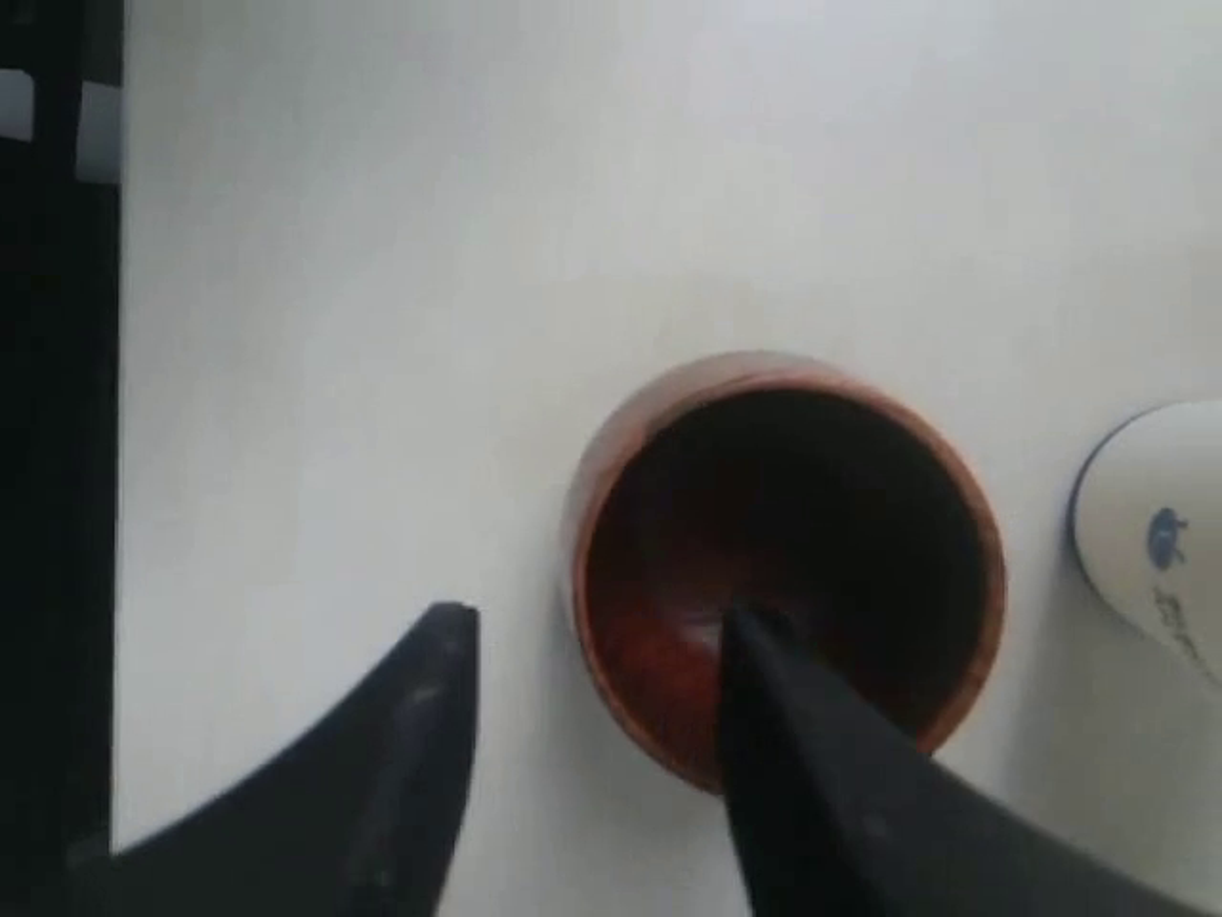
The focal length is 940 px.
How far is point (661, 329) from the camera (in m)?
0.222
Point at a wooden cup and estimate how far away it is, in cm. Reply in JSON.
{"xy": [802, 495], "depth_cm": 21.0}
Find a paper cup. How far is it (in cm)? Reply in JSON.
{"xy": [1156, 543], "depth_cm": 17.6}
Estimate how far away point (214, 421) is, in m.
0.226
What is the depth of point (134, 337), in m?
0.225
